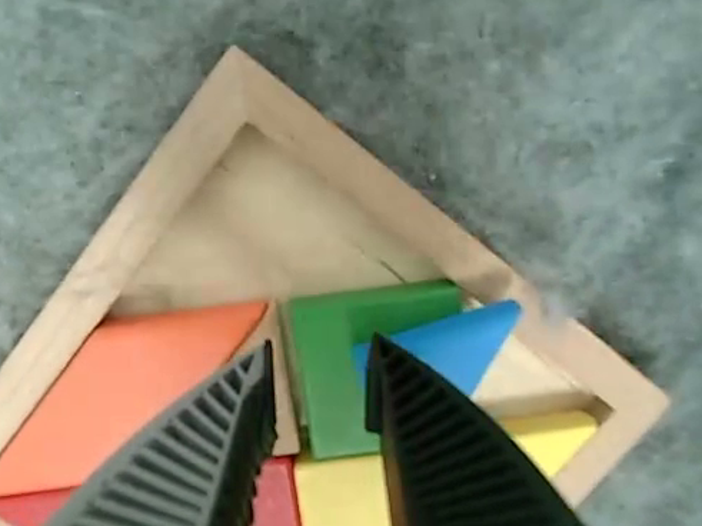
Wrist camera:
Is the tray at (100, 273) nearer than 8 inches to the camera or not? Answer yes or no. yes
How far away does the point at (362, 373) sit from the point where this was shot? Tell me briefly. It's 5.2 inches away.
Estimate the true distance between the point at (362, 373) and the tray at (100, 273). Tell me briefly. Roughly 2.2 inches in a straight line.
